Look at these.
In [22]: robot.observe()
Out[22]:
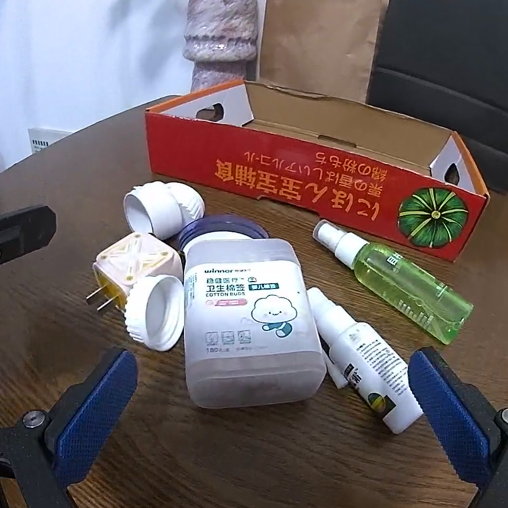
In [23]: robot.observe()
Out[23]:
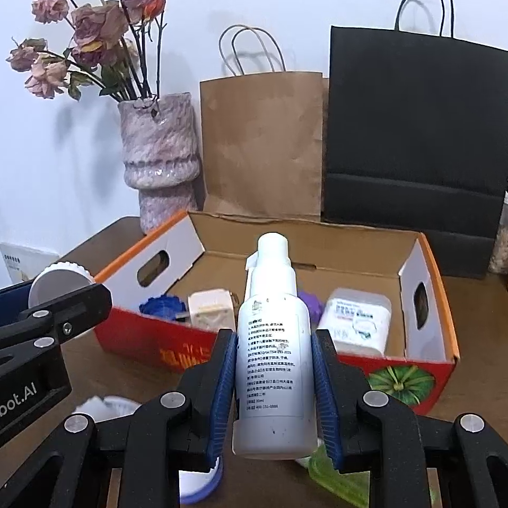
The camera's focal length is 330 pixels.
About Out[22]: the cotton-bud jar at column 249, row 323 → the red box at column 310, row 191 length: 163 mm
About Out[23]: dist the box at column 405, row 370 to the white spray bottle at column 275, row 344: 141 mm
